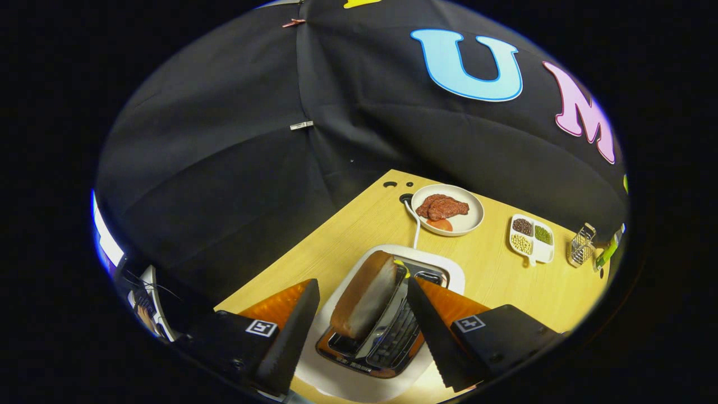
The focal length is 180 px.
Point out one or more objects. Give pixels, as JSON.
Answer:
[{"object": "white pop-up toaster", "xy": [387, 313]}]

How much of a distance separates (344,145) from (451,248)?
613mm

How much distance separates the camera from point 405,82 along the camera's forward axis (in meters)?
0.434

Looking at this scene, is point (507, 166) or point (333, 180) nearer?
point (507, 166)

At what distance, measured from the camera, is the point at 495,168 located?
460mm

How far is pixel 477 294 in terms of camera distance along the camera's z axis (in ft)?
0.886

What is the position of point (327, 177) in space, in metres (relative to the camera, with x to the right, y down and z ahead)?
(-0.170, -0.172, 0.829)

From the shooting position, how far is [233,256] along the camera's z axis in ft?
1.949

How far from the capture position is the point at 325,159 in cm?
77.2

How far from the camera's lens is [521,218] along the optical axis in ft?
1.268

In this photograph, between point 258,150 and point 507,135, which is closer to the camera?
point 507,135

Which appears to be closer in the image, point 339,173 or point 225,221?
point 225,221

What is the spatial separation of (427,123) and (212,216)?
81.7cm

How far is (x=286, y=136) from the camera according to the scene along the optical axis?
2.001 feet

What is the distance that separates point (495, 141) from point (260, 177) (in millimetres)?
802

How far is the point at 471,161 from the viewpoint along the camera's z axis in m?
0.502

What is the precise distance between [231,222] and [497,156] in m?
0.944

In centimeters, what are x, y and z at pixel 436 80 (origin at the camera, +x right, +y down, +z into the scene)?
(21.0, -43.3, 37.7)
